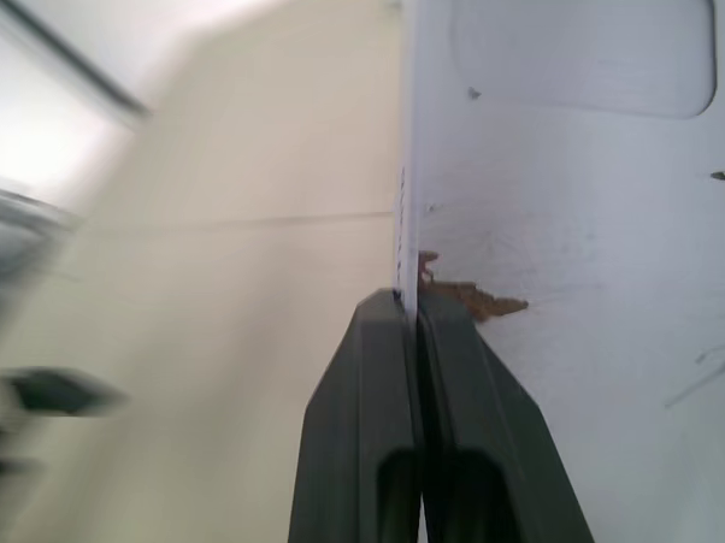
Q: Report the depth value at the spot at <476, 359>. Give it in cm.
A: 6.9 cm
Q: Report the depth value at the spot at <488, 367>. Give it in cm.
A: 6.8 cm
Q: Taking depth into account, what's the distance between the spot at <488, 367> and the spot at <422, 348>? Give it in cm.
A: 1.1 cm
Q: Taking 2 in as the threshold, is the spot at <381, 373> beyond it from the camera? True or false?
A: true
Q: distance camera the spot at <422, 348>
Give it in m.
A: 0.075 m
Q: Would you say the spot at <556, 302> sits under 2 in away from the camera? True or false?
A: false
